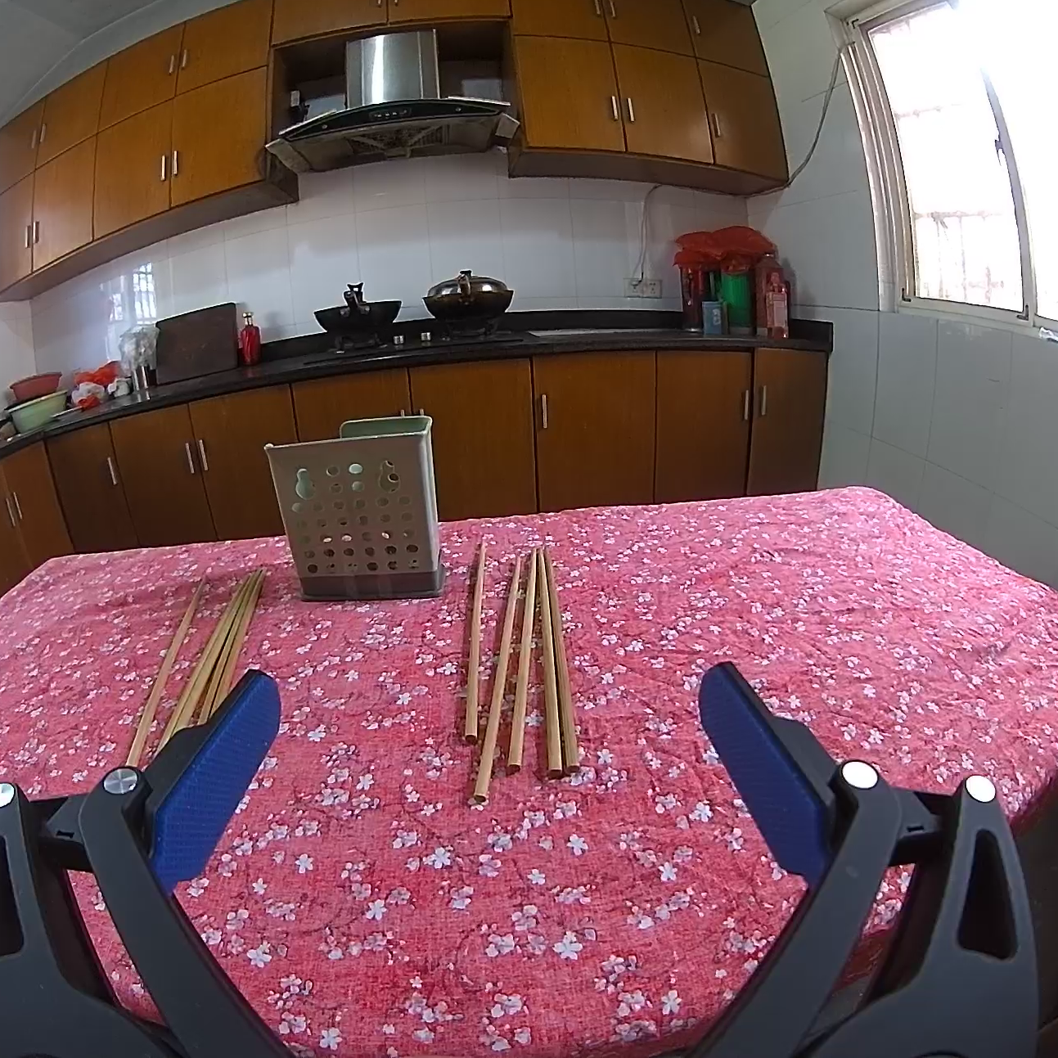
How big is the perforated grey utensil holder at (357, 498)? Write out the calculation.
Physical span ≈ 15.1 cm
Edges: (347, 422), (362, 598)
Span in the image = √((362 - 347)² + (598 - 422)²) = 177 px
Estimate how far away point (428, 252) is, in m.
1.795
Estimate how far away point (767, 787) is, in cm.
7.3
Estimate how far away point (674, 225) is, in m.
1.805
